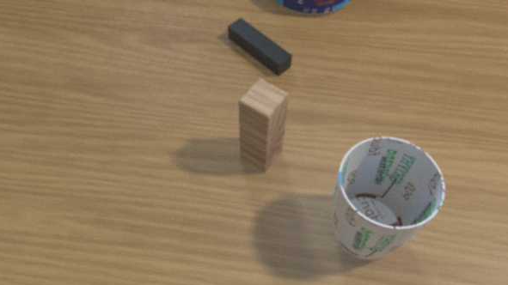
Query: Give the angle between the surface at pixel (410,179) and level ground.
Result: 85°
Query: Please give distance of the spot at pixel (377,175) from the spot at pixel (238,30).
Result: 17.6 cm
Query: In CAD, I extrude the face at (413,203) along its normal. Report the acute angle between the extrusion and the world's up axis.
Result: 83°
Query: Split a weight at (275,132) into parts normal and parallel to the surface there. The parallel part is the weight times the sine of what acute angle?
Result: 90°
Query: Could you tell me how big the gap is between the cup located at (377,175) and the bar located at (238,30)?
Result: 12.0 cm
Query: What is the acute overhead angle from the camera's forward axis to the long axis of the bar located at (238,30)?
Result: 46°
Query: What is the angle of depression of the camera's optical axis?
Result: 57°
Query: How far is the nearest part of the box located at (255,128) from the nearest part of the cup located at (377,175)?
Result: 5.1 cm
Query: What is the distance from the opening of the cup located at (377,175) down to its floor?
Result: 6.6 cm
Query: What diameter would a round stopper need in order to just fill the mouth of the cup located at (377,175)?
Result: 5.6 cm
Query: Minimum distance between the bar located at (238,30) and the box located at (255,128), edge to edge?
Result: 6.3 cm
